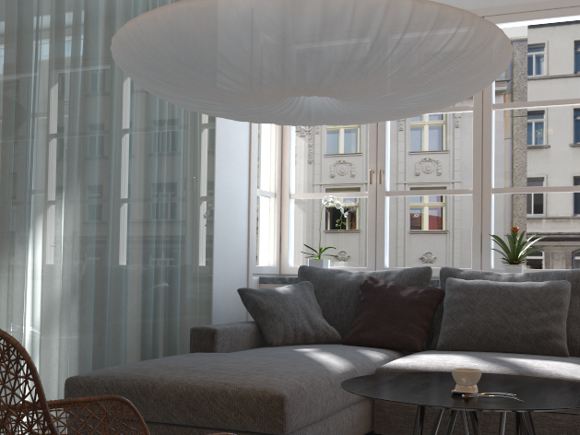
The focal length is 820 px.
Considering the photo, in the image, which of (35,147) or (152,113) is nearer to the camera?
(35,147)

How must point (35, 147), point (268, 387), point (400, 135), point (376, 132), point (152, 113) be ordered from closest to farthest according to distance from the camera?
point (268, 387)
point (35, 147)
point (152, 113)
point (376, 132)
point (400, 135)

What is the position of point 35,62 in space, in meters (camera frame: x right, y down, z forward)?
(-1.05, -0.64, 3.40)

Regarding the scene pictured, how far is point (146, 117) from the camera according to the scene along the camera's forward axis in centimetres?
415

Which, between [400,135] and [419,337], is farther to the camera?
[400,135]

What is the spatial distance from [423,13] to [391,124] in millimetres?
62604

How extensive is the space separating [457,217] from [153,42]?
59.9m

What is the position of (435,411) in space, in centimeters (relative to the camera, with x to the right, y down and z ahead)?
(65, 87, 361)

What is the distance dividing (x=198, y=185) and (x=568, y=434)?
236 cm

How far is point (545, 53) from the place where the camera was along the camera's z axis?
59357 mm

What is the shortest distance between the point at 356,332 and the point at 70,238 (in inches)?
65.6

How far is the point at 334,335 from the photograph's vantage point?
4497mm

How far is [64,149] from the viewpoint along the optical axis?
3555 millimetres

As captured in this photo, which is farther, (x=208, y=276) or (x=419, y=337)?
(x=208, y=276)

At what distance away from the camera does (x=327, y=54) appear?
2513 mm

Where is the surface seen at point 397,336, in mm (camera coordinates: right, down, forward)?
(574, 636, 4311)

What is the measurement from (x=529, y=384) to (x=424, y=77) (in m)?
1.07

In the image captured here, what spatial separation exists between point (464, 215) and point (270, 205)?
40.0 meters

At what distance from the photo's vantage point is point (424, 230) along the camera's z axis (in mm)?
62333

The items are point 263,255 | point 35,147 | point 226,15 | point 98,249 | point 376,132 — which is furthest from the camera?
point 263,255

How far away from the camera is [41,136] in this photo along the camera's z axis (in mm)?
3421

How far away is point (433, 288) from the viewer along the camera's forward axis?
448 centimetres

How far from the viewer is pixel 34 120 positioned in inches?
133
